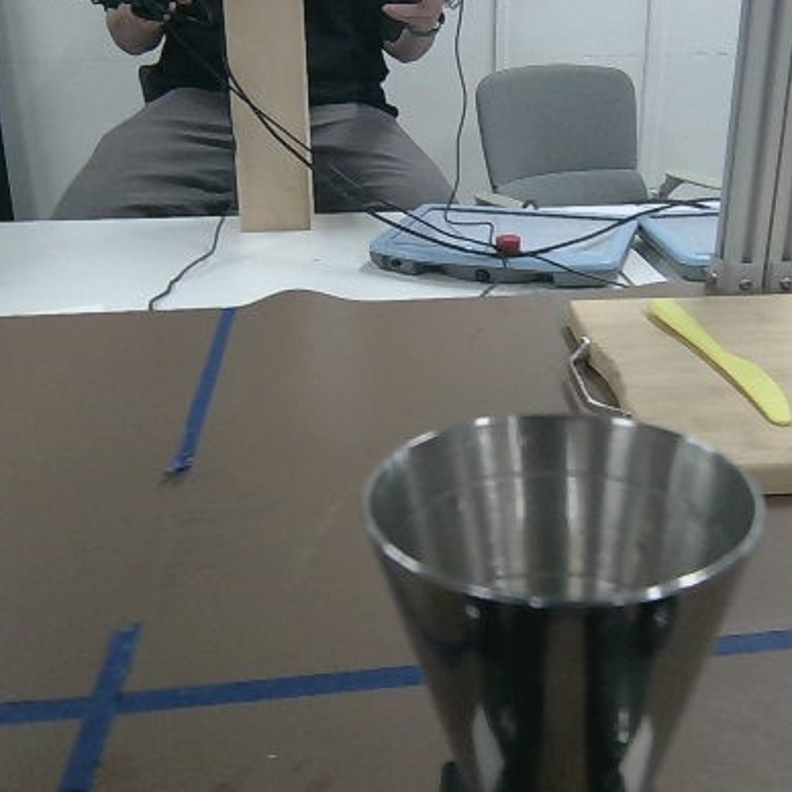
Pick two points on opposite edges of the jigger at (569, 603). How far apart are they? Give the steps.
Real span ~ 4.0 cm
Endpoints: (397, 603), (725, 603)
Span in the image = 725 - 397 = 328 px
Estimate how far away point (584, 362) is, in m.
0.59
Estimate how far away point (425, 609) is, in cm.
11.4
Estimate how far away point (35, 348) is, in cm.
62.1
